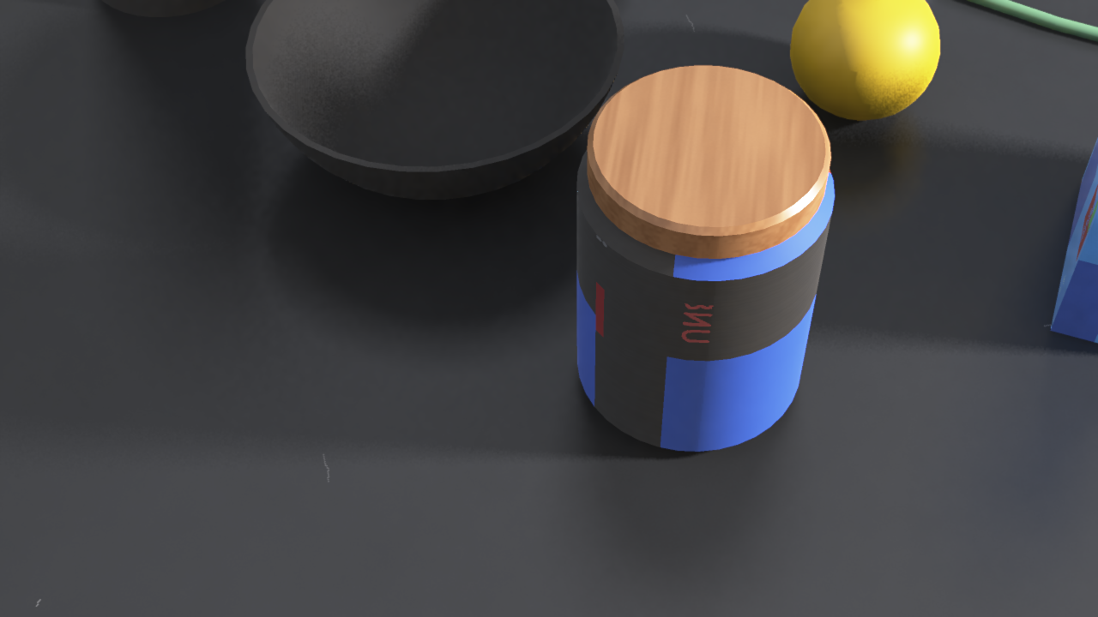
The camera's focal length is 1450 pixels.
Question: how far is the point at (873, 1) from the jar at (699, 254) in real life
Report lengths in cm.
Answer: 22.1 centimetres

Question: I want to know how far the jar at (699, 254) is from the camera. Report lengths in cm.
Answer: 47.3 centimetres

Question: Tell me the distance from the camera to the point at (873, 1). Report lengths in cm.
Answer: 63.6 centimetres

